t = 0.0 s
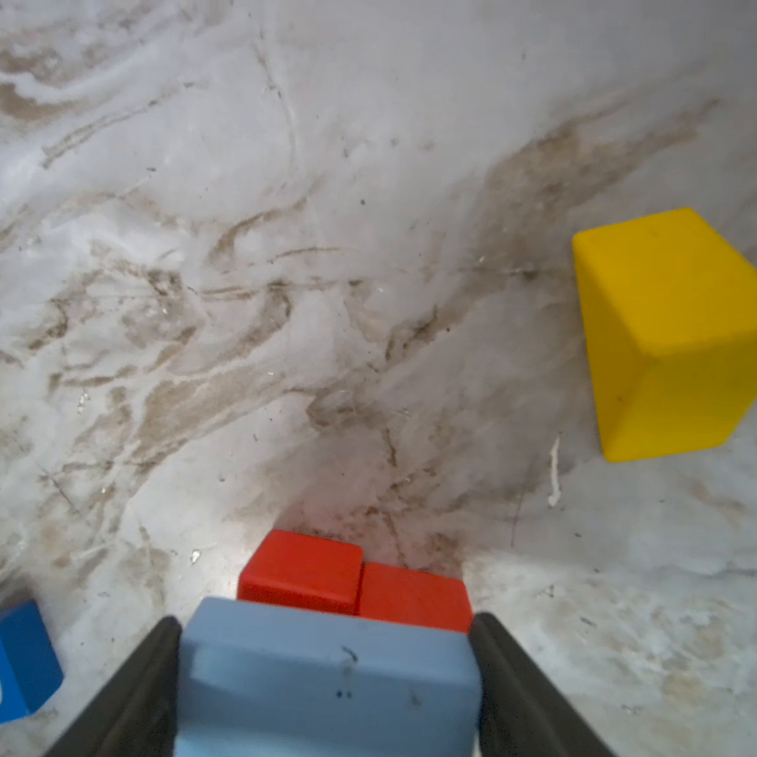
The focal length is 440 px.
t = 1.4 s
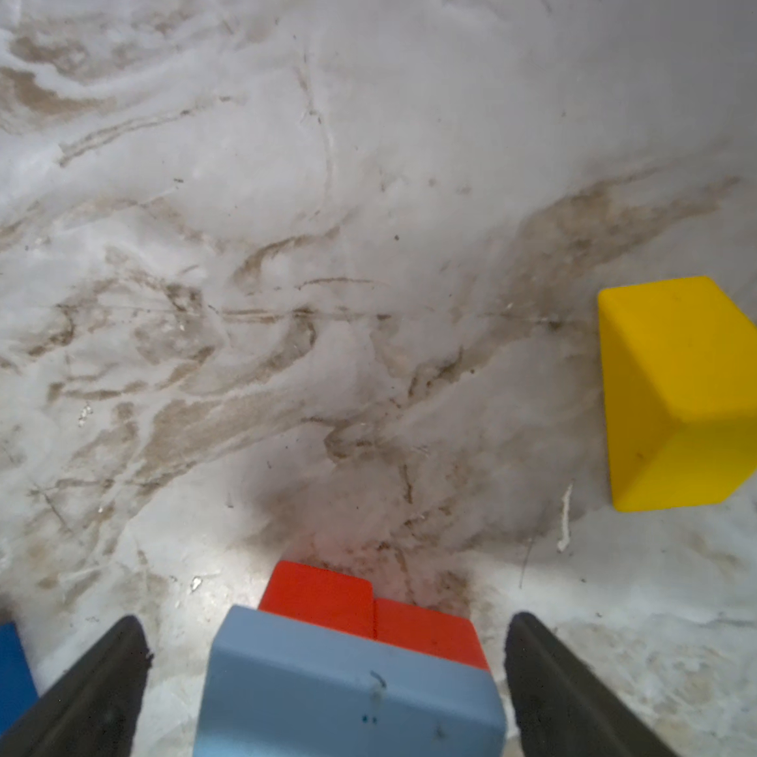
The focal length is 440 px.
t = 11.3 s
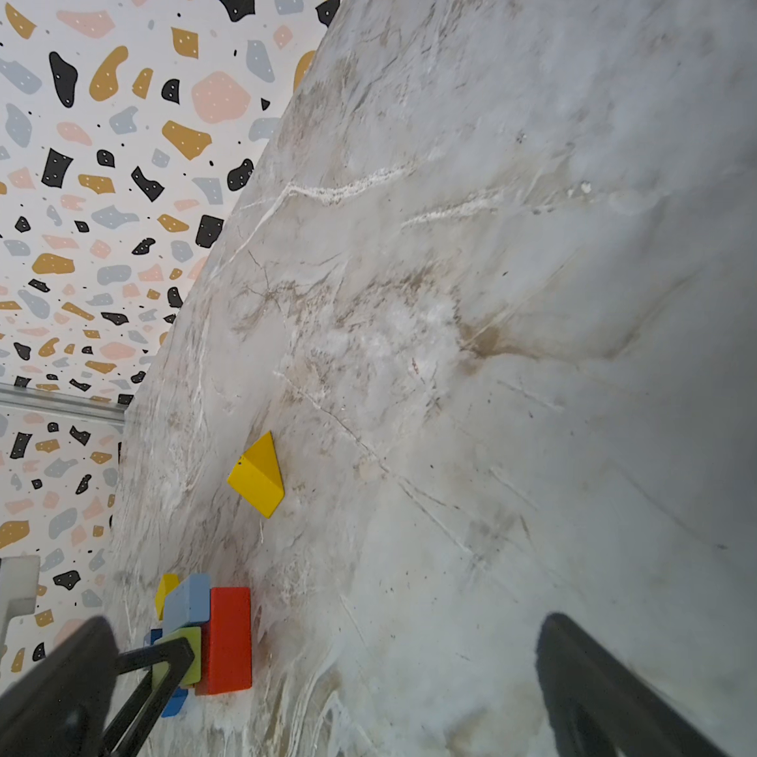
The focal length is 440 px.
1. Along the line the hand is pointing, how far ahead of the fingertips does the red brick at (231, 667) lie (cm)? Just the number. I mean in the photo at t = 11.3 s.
12.1
